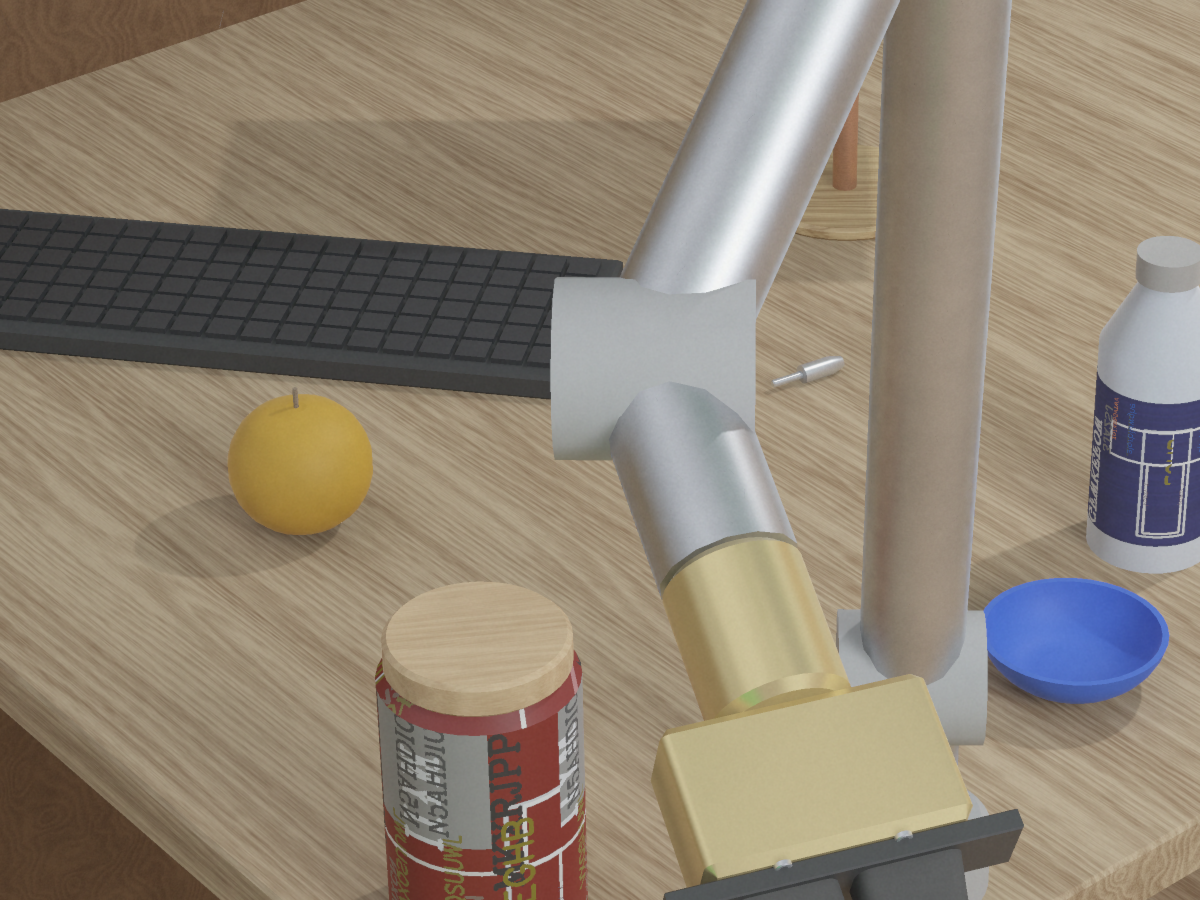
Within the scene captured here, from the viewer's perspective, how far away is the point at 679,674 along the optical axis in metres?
1.579

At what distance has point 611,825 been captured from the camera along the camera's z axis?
148.6 centimetres

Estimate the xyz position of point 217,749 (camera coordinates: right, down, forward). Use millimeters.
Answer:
(-168, 131, 1537)

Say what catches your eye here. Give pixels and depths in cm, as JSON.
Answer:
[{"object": "plug", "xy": [812, 370], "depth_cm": 179.1}, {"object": "bottle", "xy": [1149, 417], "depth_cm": 159.8}]

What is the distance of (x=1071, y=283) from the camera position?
1.880 m

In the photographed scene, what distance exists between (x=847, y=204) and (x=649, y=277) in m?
0.951

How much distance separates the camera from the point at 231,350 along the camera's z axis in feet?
5.935

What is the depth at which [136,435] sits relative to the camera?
176.3cm

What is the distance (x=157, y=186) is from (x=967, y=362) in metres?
0.849

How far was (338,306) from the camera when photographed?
1838 mm

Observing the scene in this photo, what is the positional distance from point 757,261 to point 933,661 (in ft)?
1.260

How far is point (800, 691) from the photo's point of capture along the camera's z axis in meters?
0.946

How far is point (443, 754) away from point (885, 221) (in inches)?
11.34

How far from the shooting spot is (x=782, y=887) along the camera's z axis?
922mm

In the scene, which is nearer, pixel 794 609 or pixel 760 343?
pixel 794 609

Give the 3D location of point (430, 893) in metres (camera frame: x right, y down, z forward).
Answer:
(-0.067, 0.176, 1.388)

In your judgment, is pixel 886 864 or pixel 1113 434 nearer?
pixel 886 864

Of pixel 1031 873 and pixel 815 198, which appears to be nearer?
pixel 1031 873
